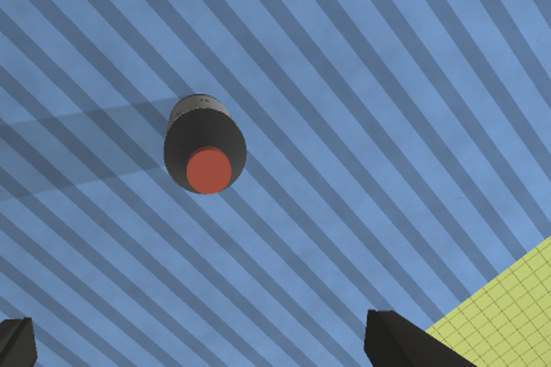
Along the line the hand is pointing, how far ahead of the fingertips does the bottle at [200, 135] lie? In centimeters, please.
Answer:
24 centimeters.
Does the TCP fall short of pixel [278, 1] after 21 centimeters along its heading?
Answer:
Yes.
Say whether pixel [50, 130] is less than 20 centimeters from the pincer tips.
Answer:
No.
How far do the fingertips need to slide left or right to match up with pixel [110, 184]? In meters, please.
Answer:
Left by 0.09 meters.
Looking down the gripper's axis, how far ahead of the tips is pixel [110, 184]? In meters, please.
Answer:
0.41 meters.
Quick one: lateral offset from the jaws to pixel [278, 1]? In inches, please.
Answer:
Right by 3 inches.
